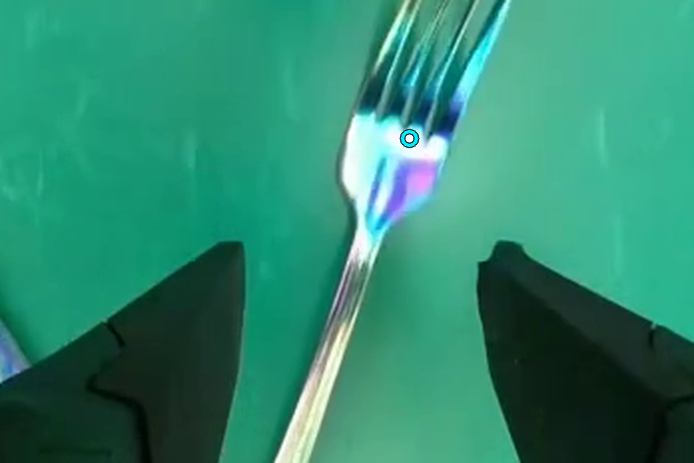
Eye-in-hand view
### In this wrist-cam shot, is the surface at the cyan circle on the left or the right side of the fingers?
Right for the surface at the cyan circle.

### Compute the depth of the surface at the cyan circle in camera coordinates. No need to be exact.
Around 0.16 meters.

